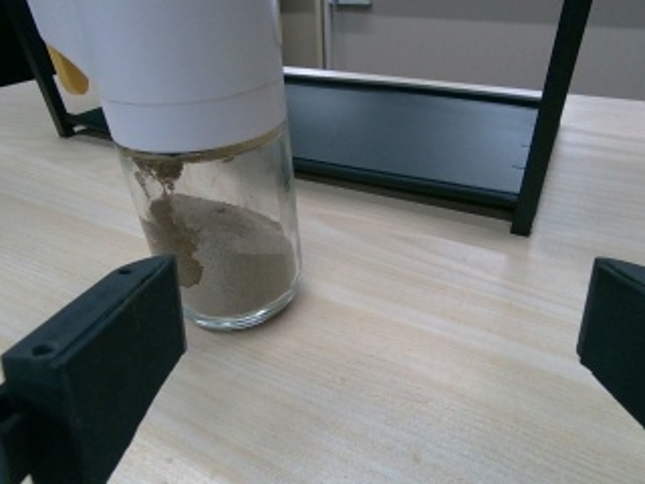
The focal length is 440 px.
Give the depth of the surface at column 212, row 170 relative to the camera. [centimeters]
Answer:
18.7 centimeters
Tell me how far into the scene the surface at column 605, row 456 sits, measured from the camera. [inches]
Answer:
7.1 inches
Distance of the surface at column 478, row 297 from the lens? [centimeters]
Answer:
26.5 centimeters
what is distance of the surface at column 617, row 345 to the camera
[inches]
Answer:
3.3 inches
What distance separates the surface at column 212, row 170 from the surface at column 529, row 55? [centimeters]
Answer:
131.0 centimeters
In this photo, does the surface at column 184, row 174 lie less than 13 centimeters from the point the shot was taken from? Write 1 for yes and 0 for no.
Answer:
0
